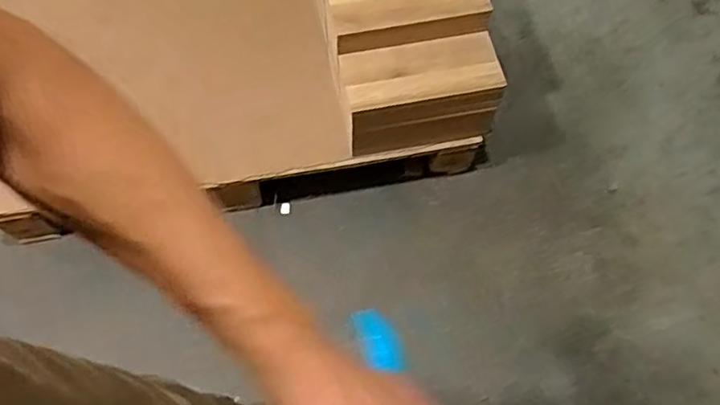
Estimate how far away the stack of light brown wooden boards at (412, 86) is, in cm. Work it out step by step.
Opposite edges: (349, 105), (505, 80)
Physical size ~ 32.4 cm
Size in the image = sqrt((505 - 349)**2 + (105 - 80)**2) = 158 px
Focal length ~ 600 px
Distance from the camera = focal length * physical size / size in the image = 600 * 32.4 / 158 = 123.0 cm
